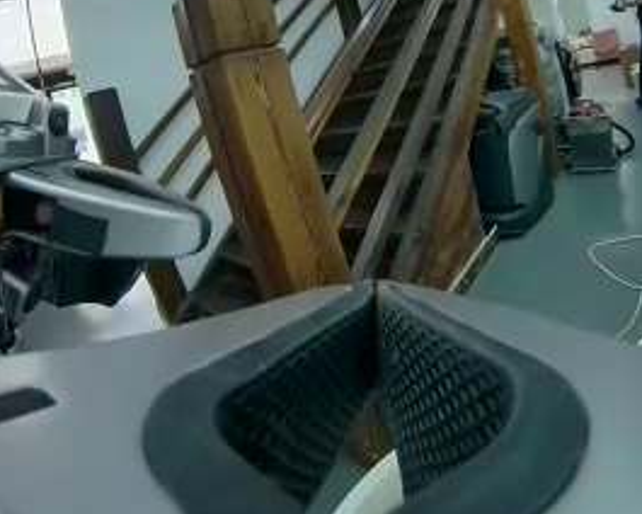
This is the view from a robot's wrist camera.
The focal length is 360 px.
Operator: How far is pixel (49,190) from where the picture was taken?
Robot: about 17.2cm
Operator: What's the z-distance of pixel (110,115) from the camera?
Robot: about 163.1cm
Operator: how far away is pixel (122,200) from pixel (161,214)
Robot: about 2.1cm
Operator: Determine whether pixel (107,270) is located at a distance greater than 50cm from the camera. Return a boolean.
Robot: false
